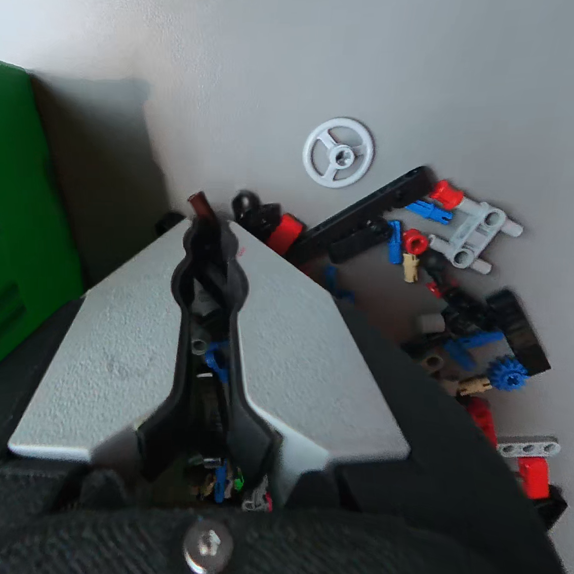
Determine whether point (309, 464) is positioned farther from the camera than point (315, 101). True or false?
=> False.
Depth to point (1, 531), please. In millimetres, please. Number only.
=> 50
What's nearer the camera in this picture, point (217, 53) or point (121, 413)?
=> point (121, 413)
What's the distance to point (403, 362) from the camera position (millimetres)? Number only.
=> 86
Judging from the image, how far is point (403, 362) from point (309, 464) (millimetres)? Number only.
=> 29
Q: distance between point (217, 53) and point (315, 101) (millimetres)? Number only.
=> 36
